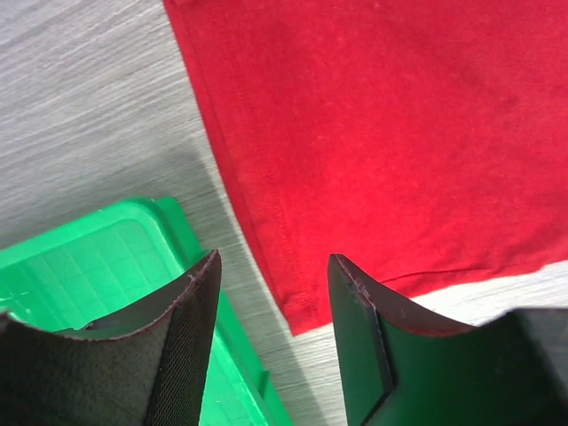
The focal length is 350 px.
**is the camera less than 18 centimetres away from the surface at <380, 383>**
yes

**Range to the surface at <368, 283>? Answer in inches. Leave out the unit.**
4

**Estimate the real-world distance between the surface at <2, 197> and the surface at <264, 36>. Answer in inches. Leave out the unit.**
10

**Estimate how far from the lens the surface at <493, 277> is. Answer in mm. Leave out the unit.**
261

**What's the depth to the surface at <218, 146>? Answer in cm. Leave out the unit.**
25

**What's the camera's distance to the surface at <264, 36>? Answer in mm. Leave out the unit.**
219

